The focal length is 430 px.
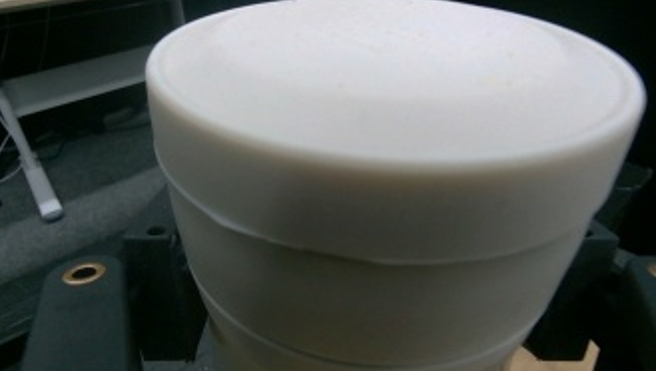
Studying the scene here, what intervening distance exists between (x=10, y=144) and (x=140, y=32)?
0.70 meters

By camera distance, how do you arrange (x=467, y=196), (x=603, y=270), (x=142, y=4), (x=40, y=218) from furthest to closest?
(x=142, y=4) > (x=40, y=218) > (x=603, y=270) > (x=467, y=196)

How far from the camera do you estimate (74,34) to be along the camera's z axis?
1.64 meters

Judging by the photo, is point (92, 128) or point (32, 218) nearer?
point (32, 218)

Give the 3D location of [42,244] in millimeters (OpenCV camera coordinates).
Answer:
(-889, 184, 1306)

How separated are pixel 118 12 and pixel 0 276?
3.541 ft

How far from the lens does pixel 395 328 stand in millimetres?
59

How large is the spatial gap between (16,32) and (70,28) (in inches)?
7.07

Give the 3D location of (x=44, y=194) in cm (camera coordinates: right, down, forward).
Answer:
(-97.0, 3.1, 143.7)

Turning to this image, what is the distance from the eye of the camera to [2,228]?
1.37 meters

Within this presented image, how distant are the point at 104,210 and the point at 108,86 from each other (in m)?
0.53

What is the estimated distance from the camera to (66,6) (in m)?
1.59

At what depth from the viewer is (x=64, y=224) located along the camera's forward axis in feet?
4.53

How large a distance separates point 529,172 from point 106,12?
77.80 inches

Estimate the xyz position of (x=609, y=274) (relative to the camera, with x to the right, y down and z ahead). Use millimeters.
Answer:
(51, 16, 79)

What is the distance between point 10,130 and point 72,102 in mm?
343

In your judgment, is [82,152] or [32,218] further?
[82,152]

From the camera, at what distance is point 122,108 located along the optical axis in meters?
1.95

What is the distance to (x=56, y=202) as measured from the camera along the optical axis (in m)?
1.42

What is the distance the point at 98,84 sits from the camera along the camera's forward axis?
165.3cm

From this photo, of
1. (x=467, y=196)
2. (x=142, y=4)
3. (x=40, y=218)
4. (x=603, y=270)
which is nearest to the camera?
(x=467, y=196)

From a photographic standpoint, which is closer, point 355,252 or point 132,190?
point 355,252

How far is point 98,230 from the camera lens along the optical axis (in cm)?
136.1
